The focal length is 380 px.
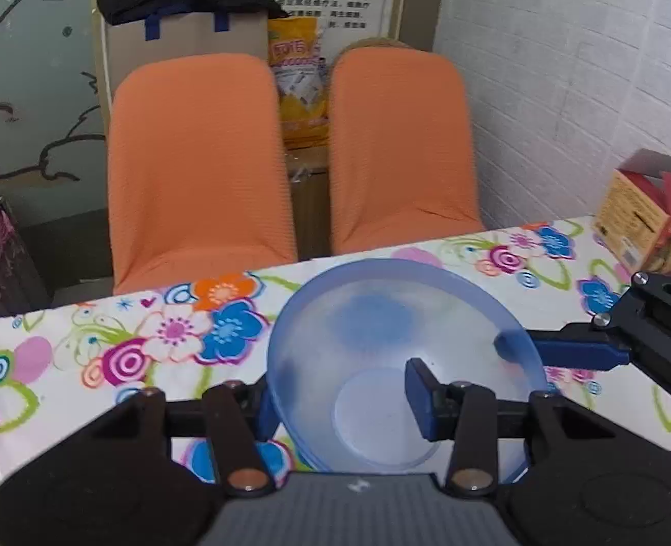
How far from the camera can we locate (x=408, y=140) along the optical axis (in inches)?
32.29

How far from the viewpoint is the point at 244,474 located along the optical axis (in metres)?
0.062

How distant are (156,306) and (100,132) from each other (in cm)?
104.5

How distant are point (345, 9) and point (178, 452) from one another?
1220 millimetres

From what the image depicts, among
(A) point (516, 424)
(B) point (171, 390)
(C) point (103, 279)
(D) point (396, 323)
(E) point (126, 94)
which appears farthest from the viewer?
(C) point (103, 279)

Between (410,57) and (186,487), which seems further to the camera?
(410,57)

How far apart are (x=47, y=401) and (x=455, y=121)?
3.036ft

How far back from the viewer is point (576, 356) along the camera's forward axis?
0.119 metres

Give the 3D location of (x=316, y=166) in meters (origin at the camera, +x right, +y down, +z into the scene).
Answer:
(-0.056, -0.295, 1.035)

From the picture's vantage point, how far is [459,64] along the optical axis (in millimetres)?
1028

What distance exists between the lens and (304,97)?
1.015 m

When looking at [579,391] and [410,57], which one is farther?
[410,57]

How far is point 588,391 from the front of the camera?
0.286 metres

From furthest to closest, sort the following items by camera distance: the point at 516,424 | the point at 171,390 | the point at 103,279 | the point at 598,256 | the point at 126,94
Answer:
the point at 103,279 > the point at 126,94 > the point at 598,256 > the point at 171,390 > the point at 516,424

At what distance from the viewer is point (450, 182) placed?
886mm

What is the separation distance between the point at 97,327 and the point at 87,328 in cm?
1.1

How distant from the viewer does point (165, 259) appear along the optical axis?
2.452 feet

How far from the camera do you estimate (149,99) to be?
2.010ft

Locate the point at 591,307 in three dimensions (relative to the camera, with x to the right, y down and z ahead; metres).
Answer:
(0.295, 0.041, 0.369)

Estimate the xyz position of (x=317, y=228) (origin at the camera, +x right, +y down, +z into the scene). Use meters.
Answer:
(-0.054, -0.130, 1.125)

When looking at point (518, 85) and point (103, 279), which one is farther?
point (103, 279)

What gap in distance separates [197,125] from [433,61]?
0.543m

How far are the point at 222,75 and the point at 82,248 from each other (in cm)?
102.1
